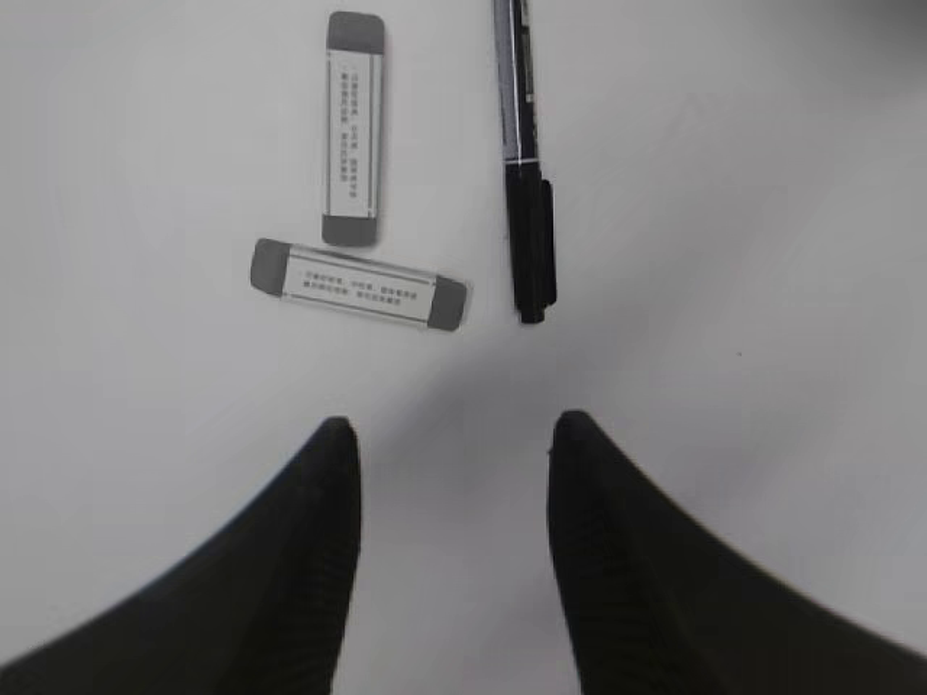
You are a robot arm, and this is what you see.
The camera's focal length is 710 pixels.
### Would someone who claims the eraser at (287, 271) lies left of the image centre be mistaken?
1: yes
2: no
2: no

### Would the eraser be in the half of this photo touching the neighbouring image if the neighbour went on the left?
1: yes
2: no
1: yes

